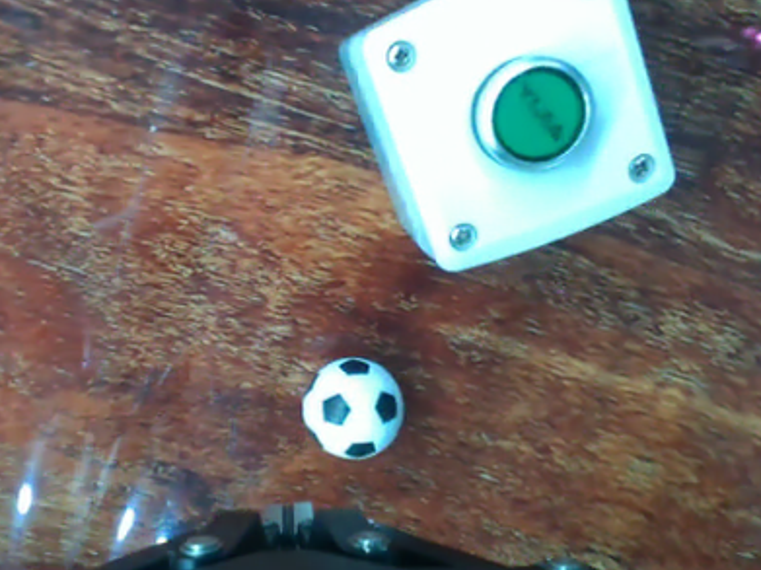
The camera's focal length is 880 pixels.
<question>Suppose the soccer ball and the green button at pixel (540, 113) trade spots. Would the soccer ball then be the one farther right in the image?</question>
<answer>Yes</answer>
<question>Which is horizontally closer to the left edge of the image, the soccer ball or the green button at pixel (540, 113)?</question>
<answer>The soccer ball</answer>
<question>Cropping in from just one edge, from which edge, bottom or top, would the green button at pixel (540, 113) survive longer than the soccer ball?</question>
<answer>Bottom</answer>
